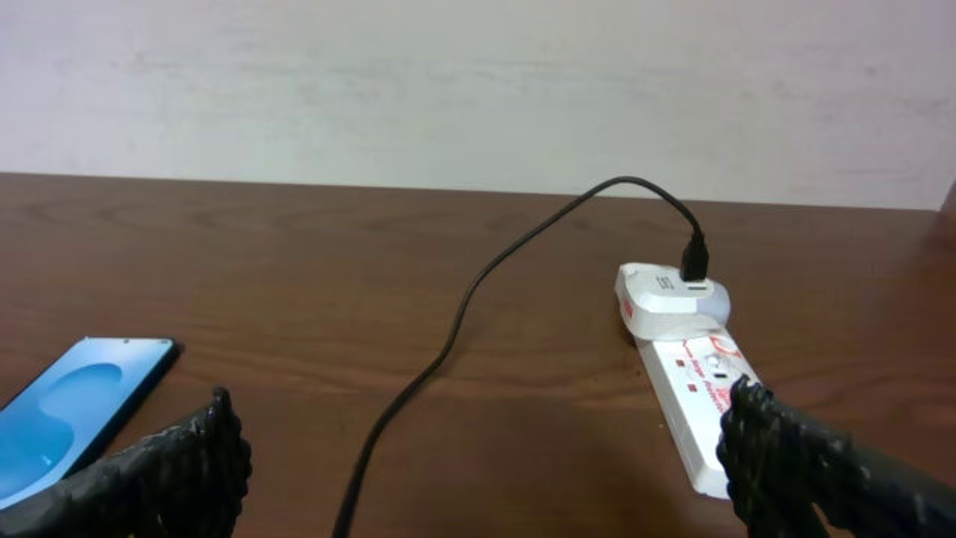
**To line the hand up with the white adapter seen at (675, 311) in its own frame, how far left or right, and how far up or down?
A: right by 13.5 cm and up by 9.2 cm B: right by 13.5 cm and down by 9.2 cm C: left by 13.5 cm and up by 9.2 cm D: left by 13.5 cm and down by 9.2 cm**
B

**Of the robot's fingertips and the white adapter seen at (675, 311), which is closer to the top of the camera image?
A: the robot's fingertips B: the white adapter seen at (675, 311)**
B

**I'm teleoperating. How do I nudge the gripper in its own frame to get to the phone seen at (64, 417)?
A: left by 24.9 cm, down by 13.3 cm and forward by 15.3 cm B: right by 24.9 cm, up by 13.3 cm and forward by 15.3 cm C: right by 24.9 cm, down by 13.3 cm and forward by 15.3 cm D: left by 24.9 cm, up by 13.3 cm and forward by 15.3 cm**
A

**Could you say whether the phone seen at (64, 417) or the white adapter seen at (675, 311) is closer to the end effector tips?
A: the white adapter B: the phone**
A

